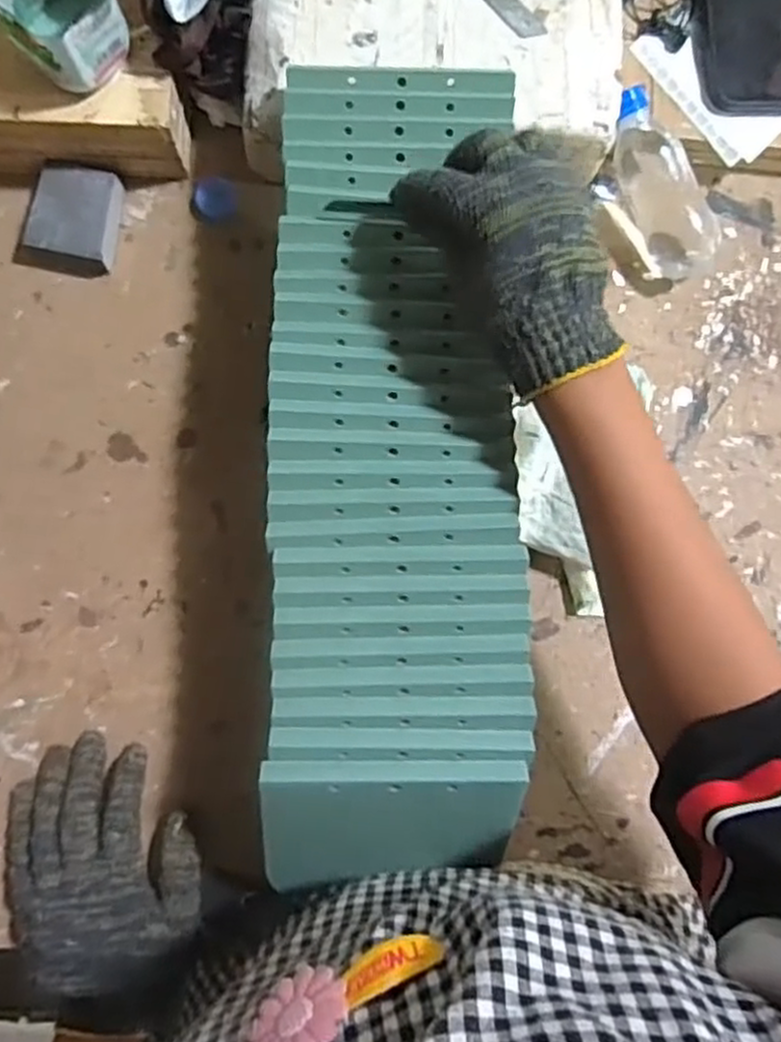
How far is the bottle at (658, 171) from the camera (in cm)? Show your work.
Endpoints: (623, 92), (705, 266)
True span ≈ 15.0 cm
Apparent span = √((705 - 623)² + (266 - 92)²) = 192 px
Focal length ≈ 730 px
Distance from the camera = focal length · true span / apparent span = 730 · 15.0 / 192 = 57.0 cm
